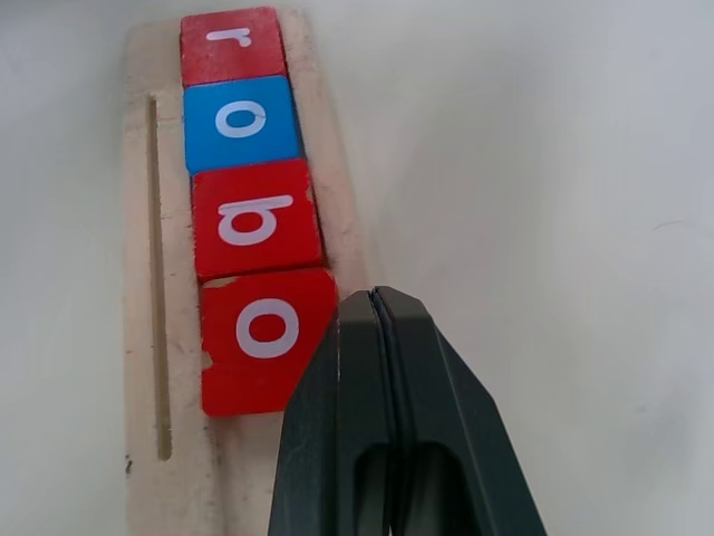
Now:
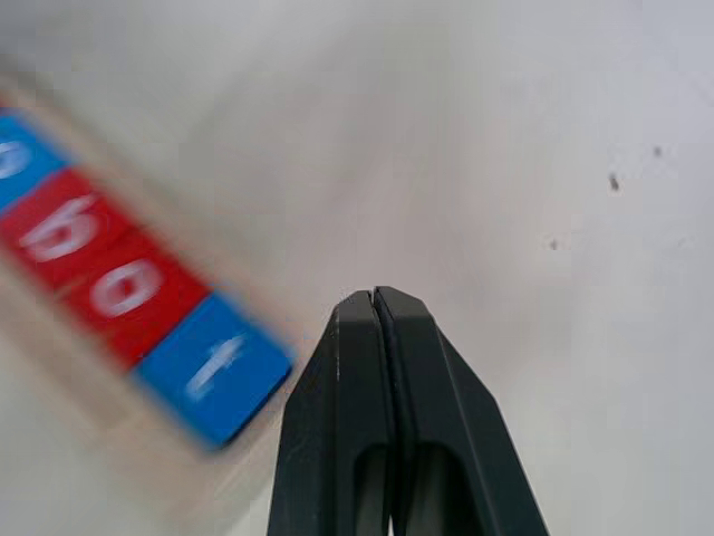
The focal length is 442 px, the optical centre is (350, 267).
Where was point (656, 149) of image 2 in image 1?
out of view
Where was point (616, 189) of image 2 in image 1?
out of view
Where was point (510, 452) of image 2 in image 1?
on the gripper
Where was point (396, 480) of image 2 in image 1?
on the gripper
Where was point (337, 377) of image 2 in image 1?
on the gripper
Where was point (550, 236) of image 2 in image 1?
out of view
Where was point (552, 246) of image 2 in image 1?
out of view
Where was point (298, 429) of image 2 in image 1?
on the gripper
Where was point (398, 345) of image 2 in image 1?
on the gripper
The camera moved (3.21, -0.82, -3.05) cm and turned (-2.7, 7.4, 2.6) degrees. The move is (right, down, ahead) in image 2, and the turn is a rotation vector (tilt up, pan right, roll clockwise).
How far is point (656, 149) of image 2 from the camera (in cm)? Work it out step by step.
In image 1: out of view, so can't triangulate
Depth by eye ≈ 19.5 cm
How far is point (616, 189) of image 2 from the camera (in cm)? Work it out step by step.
In image 1: out of view, so can't triangulate
Depth by eye ≈ 18.5 cm
